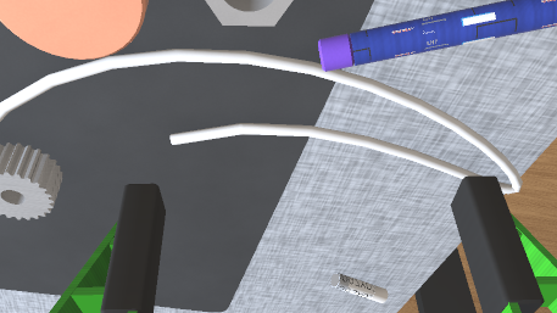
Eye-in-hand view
**Question:** is the gear near x=20, y=177 further away than 100 mm from cam
Format: JSON
**Answer:** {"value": true}

**Question:** is the battery near x=358, y=288 further away than 200 mm from cam
Format: JSON
**Answer:** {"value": true}

**Question:** is the marker near x=482, y=22 further away than 90 mm from cam
Format: JSON
**Answer:** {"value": true}

**Question:** is pixel x=389, y=93 further away than 500 mm from cam
Format: JSON
**Answer:** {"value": false}

**Question:** is pixel x=219, y=191 further away than 600 mm from cam
Format: JSON
**Answer:** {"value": false}

**Question:** is pixel x=321, y=6 further away than 400 mm from cam
Format: JSON
**Answer:** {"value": false}

